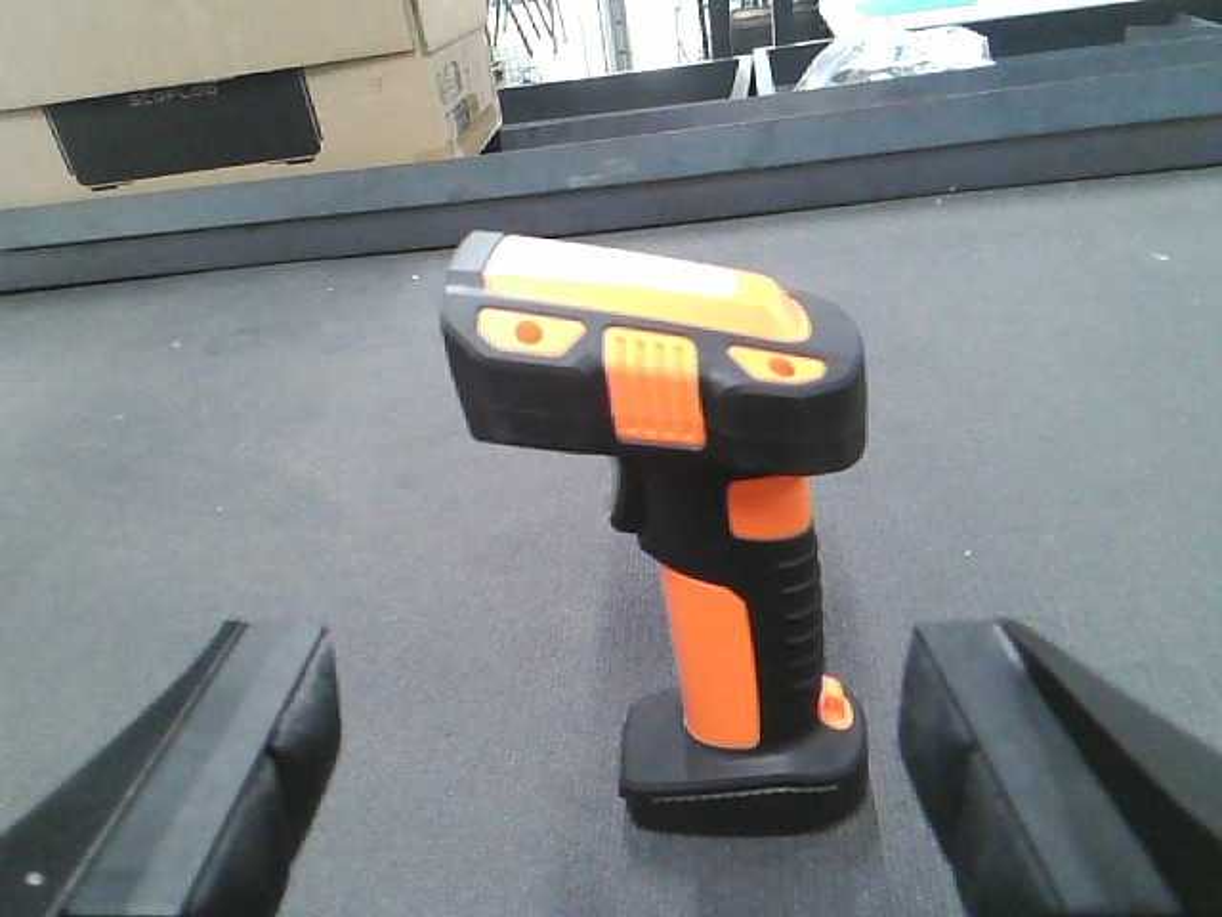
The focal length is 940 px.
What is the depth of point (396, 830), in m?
0.318
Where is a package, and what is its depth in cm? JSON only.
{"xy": [388, 109], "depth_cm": 84.4}
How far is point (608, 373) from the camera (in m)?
0.215
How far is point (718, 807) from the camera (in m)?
0.290
